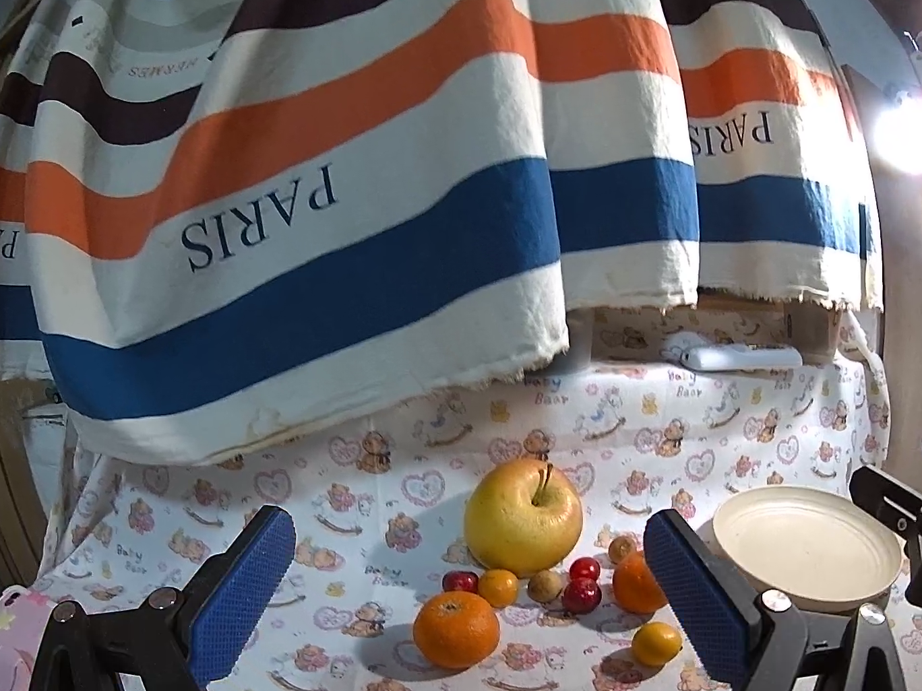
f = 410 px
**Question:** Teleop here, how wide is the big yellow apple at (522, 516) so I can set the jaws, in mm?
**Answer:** 88

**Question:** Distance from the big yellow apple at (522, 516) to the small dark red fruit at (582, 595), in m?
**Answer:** 0.070

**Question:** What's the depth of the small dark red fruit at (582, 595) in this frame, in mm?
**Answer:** 246

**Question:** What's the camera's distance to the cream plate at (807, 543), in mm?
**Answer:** 255

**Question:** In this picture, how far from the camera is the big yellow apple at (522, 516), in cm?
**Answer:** 27.1

